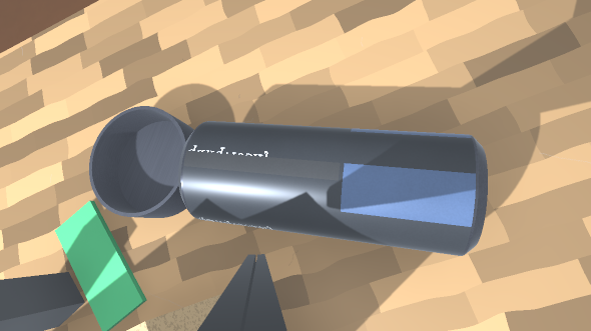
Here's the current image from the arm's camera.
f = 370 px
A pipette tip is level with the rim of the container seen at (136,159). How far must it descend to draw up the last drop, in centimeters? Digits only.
2.3

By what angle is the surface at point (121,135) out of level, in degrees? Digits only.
89

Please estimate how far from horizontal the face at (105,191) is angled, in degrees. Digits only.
90

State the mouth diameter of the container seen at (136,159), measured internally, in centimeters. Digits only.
6.1

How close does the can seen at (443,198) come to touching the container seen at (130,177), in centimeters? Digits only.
0.9

